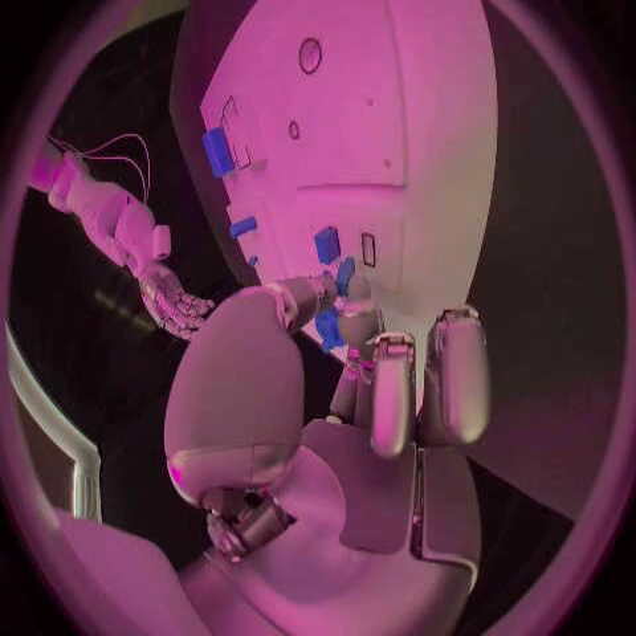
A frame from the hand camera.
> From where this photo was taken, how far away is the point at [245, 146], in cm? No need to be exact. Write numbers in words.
fourteen centimetres
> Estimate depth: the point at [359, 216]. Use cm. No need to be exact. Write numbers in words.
twelve centimetres
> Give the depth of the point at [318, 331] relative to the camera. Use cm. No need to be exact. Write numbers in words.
twenty-six centimetres
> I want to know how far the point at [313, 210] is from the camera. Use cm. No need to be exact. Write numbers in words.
sixteen centimetres
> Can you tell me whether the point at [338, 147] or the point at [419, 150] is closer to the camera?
the point at [419, 150]
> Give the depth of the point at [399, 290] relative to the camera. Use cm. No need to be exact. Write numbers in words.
fourteen centimetres
